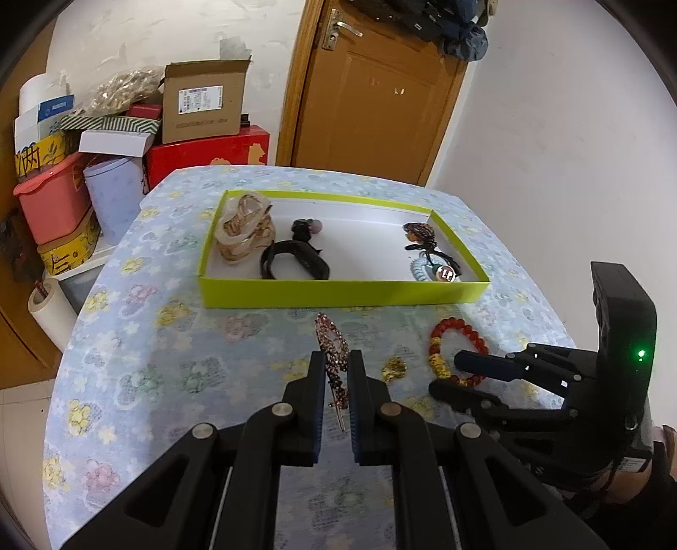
Q1. Assess if pixel column 145, row 199 is at a larger distance from the camera than pixel column 471, row 326. Write 1 for yes and 0 for no.
A1. 1

Q2. What depth does the camera see pixel column 489, row 191 at? Roughly is fine.
A2. 114 cm

Q3. Which has the larger depth value, pixel column 158, row 122 or pixel column 343, row 139?
A3. pixel column 343, row 139

Q4. Guess how far pixel column 190, row 266 is from the lens. Roughly is fine.
A4. 22 cm

Q5. Need depth of pixel column 309, row 414 from the camera. Roughly is fine.
A5. 8 cm

Q6. how far between pixel column 309, row 414 and pixel column 190, row 266
Roughly is fine.
A6. 20 cm

Q7. Find the distance between pixel column 343, row 139 and pixel column 145, row 199. Roughly is fine.
A7. 86 cm

